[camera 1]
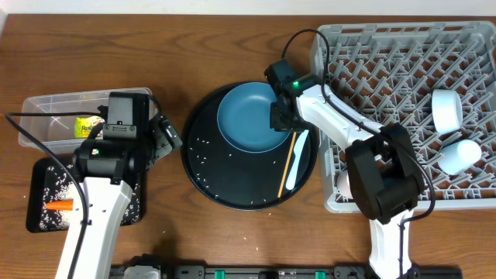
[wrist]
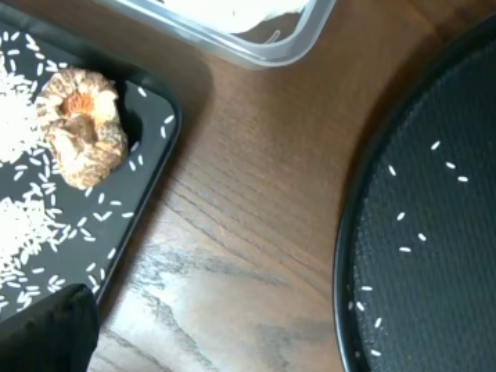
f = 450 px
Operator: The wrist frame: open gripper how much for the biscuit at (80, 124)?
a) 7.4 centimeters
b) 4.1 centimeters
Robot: b
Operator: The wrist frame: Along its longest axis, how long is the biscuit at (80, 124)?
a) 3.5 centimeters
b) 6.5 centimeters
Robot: b
